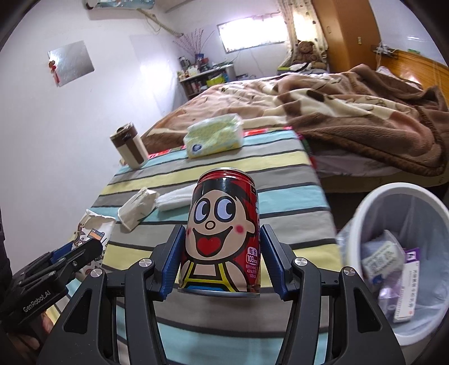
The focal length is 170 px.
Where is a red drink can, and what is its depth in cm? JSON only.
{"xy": [224, 227], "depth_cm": 9.3}
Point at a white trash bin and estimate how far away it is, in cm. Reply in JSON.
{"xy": [365, 225], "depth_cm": 15.9}
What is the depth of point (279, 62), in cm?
190.9
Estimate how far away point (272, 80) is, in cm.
120.9
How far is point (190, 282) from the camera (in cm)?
8.0
